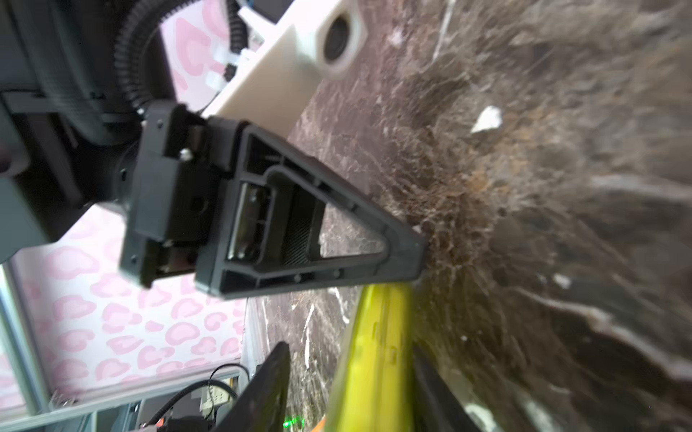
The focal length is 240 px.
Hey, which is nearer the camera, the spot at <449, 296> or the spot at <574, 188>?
The spot at <574, 188> sits closer.
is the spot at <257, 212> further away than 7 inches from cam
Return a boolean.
false
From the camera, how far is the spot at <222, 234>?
Maybe 3.6 inches.
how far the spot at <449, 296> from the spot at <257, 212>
Looks like 3.4 inches.
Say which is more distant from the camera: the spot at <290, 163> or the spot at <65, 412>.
The spot at <65, 412> is deeper.
